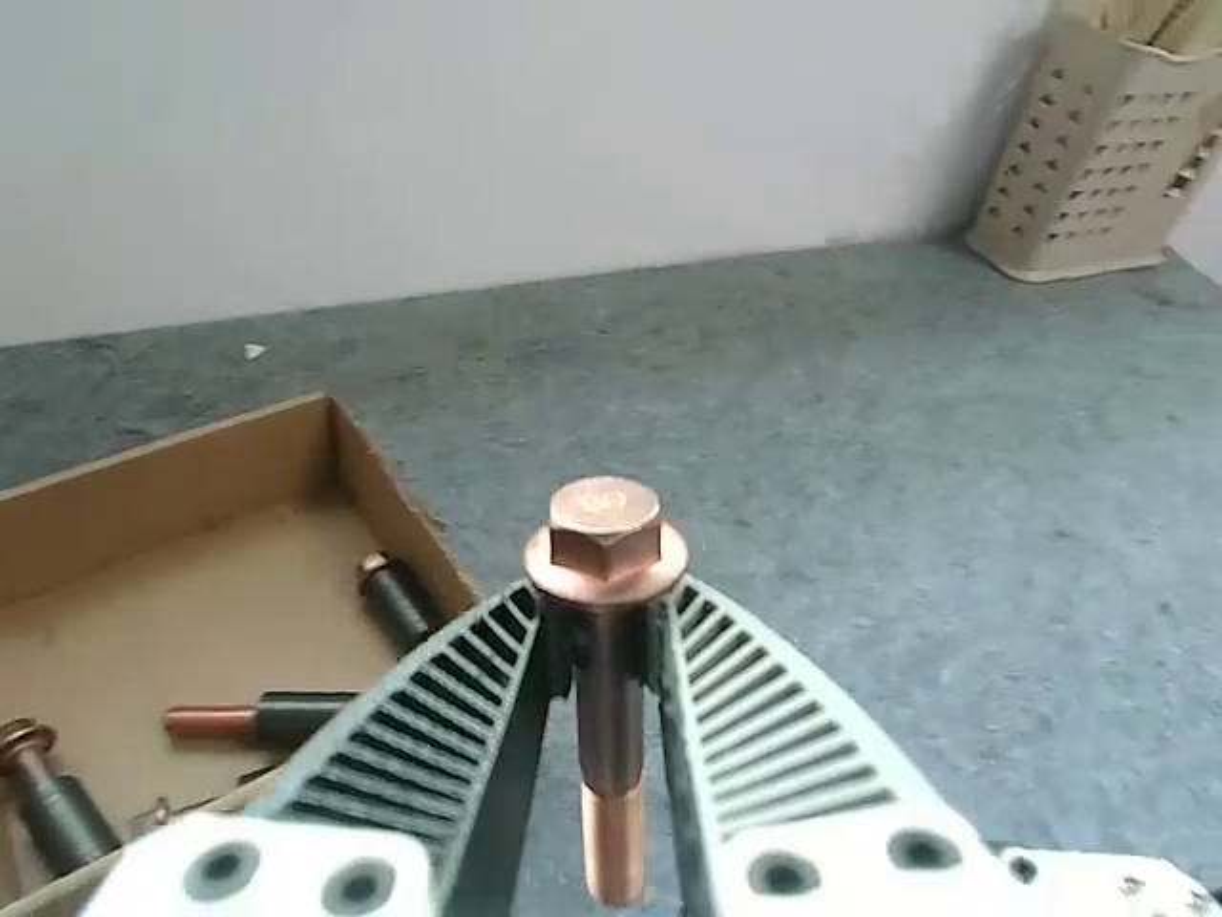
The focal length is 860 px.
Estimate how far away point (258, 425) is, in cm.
33.8
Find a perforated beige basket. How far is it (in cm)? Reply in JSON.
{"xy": [1117, 134], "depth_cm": 55.4}
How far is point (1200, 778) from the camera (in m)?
0.342
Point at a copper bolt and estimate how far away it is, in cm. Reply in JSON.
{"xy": [608, 551], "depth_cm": 10.6}
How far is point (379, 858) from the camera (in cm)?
6.9
